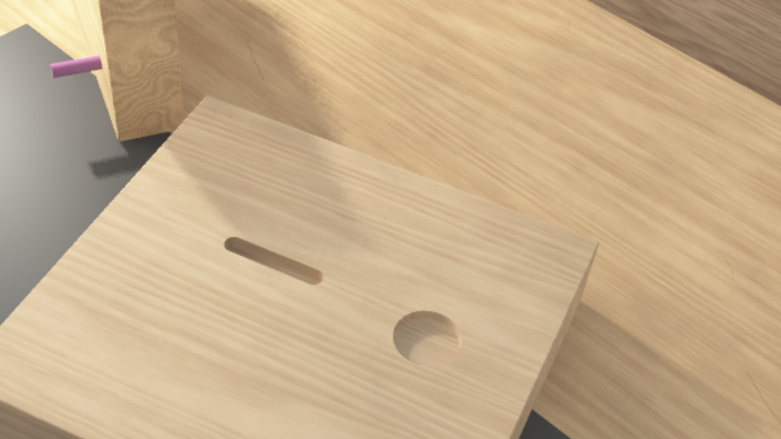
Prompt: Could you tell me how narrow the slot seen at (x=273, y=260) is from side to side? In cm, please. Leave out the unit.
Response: 1

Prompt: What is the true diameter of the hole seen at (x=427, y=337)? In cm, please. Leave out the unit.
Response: 3

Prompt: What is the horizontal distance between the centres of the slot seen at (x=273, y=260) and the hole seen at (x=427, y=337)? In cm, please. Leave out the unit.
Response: 8

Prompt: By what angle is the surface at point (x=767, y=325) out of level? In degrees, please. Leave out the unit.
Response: 0

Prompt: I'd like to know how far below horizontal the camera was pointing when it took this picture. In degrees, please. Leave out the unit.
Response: 47

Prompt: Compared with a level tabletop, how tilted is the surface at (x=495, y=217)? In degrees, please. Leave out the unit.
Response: 0

